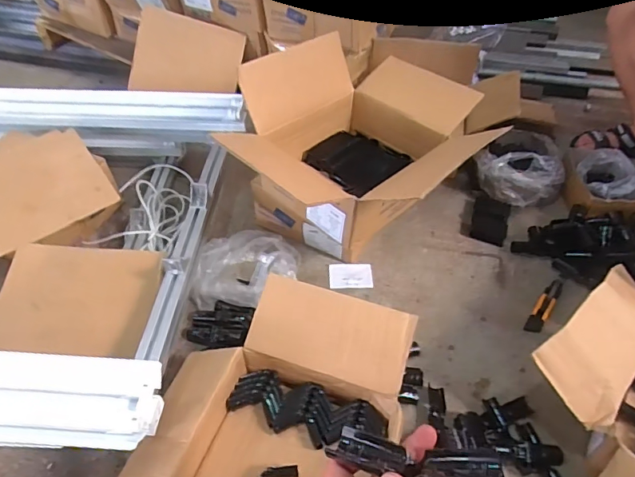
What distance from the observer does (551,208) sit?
1222 mm

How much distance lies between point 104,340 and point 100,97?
0.71 metres

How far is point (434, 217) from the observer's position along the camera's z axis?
3.901 ft

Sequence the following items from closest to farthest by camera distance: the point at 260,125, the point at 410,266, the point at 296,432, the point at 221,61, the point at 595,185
the point at 296,432 < the point at 260,125 < the point at 410,266 < the point at 595,185 < the point at 221,61

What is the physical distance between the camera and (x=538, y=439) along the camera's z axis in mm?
777

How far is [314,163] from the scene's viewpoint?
3.665 ft

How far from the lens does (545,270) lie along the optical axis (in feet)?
3.47

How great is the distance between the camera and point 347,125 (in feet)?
3.89

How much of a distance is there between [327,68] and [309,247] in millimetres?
431

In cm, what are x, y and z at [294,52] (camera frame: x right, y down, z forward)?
(-5.2, -41.5, 101.7)

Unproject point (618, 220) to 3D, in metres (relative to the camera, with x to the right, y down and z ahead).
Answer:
(0.737, -0.045, 1.116)

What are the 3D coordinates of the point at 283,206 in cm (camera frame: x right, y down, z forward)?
(-7.7, -7.3, 104.4)

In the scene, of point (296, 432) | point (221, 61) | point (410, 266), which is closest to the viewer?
point (296, 432)

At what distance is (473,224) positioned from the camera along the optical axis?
114.6 cm

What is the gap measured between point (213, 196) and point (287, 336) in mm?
406

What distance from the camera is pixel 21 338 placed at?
84.3 cm

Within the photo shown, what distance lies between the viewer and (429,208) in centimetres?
120.9

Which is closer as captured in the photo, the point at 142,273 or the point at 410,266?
the point at 142,273

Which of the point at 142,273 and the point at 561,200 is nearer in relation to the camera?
the point at 142,273

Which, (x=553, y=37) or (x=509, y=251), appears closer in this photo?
(x=509, y=251)

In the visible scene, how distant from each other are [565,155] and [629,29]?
388 millimetres

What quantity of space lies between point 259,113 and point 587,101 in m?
1.35

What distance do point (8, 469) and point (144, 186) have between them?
639mm
